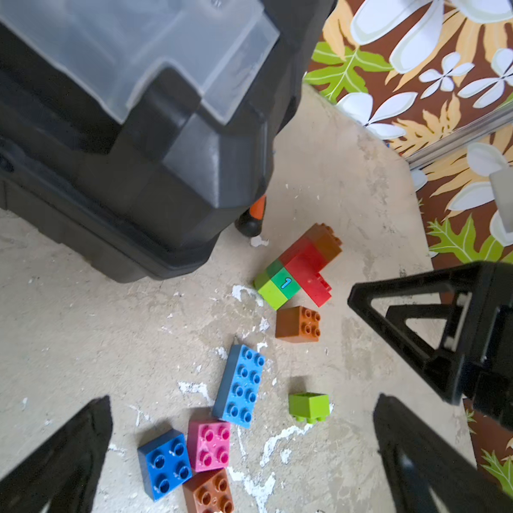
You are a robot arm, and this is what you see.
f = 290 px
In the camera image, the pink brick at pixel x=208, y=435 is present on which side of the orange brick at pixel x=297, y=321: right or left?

left

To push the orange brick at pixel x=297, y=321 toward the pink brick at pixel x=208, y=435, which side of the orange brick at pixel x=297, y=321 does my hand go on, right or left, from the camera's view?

right

